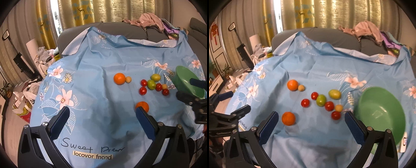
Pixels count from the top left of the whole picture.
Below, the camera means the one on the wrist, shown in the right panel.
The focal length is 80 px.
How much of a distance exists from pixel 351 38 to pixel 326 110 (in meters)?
0.557

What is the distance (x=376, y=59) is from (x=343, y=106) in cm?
47.8

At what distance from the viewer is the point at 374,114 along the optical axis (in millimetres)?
207

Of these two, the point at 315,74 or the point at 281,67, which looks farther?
the point at 281,67

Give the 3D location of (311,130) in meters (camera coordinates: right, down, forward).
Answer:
(-0.003, 0.119, 0.204)

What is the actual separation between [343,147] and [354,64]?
448 mm

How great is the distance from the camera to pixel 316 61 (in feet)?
1.534

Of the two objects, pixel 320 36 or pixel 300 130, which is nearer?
pixel 300 130

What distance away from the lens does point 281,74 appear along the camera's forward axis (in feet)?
1.152

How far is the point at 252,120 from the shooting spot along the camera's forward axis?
0.213 meters

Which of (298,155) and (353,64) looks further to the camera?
(353,64)

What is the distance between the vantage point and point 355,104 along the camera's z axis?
22.5 cm

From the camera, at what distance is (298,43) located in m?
0.525

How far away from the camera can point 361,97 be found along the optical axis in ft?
0.589

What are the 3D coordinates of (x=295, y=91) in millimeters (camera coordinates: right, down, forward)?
(-67, 11, 312)

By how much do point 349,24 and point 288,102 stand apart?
41.46 inches

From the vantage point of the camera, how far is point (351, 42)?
1.541 feet
